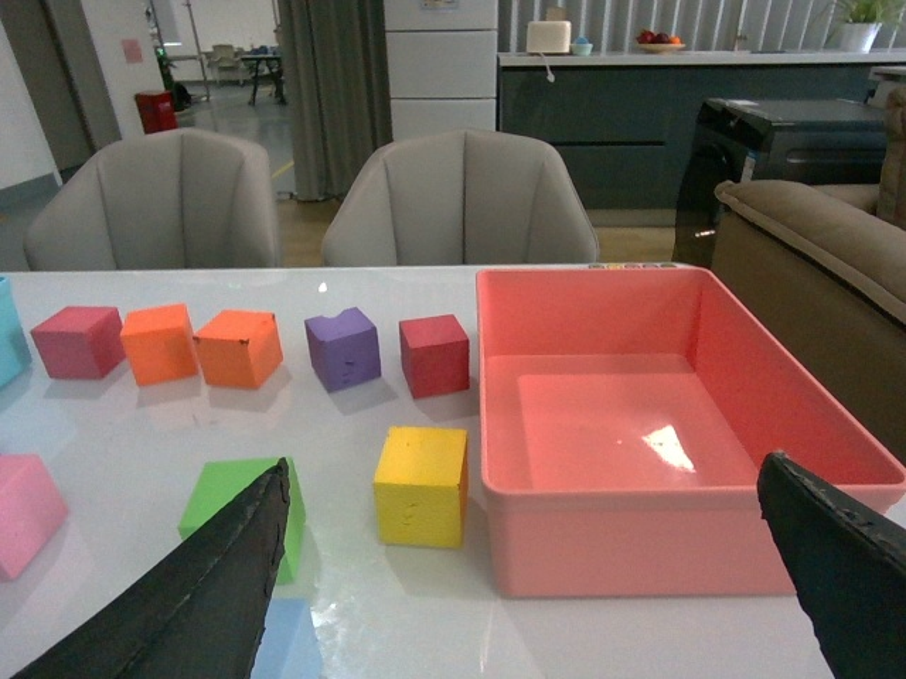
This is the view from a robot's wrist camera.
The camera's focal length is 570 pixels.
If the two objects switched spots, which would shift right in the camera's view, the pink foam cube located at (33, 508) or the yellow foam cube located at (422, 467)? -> the pink foam cube
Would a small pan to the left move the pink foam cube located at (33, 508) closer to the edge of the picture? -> no
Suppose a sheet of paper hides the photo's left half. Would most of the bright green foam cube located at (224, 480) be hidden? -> yes
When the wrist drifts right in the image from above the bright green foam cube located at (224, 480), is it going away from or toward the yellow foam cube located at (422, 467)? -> toward
